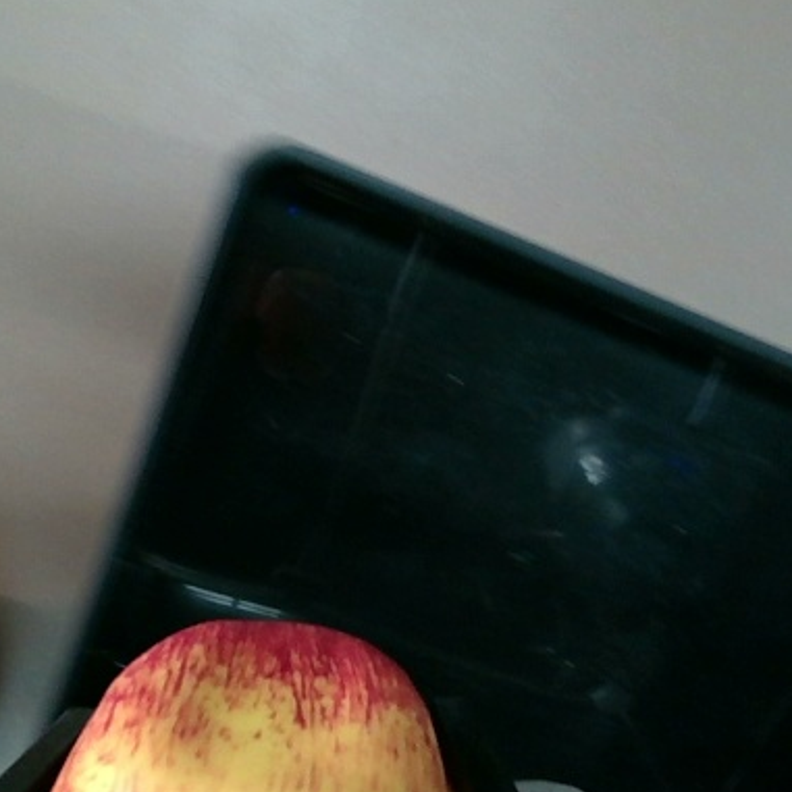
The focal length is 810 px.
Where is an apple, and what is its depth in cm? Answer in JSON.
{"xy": [252, 774], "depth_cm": 10.5}
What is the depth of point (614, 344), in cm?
31.2
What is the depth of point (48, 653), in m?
0.351
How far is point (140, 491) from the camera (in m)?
0.327
